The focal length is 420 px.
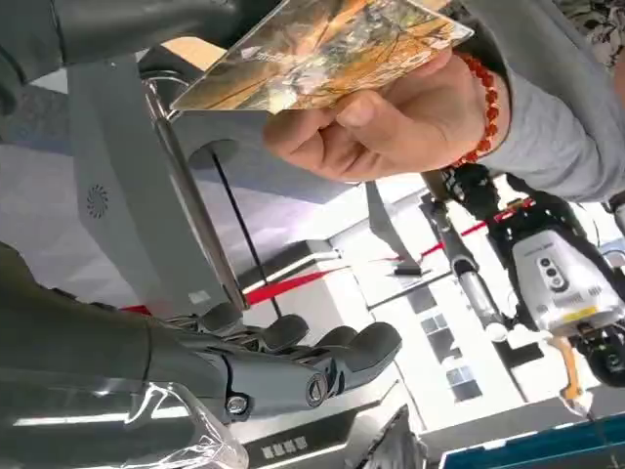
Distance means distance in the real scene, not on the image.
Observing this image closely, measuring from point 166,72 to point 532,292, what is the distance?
1585 millimetres

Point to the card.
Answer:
(319, 50)

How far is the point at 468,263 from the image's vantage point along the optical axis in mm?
1822

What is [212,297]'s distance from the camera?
1.094m

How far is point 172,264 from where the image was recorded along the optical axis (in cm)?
105.1

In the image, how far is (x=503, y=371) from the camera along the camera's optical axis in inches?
210.98

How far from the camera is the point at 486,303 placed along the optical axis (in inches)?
70.70

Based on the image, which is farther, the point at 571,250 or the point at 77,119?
the point at 571,250

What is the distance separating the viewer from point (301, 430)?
5448 millimetres

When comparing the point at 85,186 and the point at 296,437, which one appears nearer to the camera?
the point at 85,186

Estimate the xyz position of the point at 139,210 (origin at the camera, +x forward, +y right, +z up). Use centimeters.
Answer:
(105.9, -45.0, 6.2)

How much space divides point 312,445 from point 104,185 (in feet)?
16.958

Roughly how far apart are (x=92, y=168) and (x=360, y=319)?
512.6 centimetres

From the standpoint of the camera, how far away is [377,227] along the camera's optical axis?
363.6 cm

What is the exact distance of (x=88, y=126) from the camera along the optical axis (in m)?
1.106

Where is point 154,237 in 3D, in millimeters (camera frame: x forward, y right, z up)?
(1053, -406, -9)

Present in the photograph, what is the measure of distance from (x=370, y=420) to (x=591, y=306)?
12.959 ft
